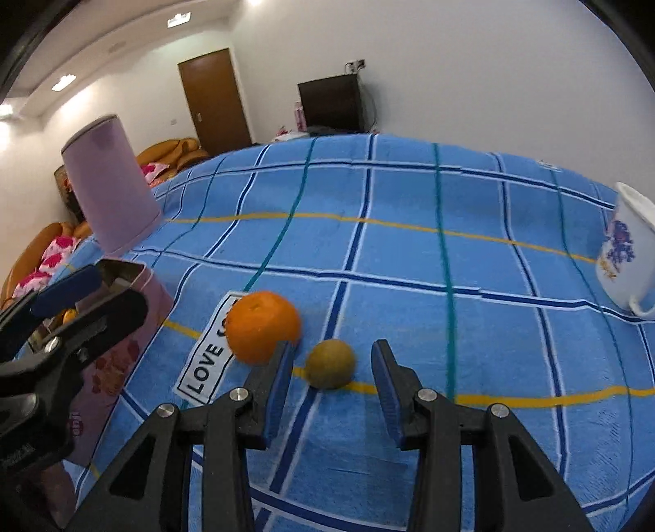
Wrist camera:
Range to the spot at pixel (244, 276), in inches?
8.4 in

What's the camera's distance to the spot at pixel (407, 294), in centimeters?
17.0 cm

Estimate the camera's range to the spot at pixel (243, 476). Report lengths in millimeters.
48 mm

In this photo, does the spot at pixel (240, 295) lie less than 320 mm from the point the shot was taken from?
yes

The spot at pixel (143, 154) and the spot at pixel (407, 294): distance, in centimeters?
409.2 cm

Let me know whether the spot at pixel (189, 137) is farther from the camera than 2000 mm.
yes

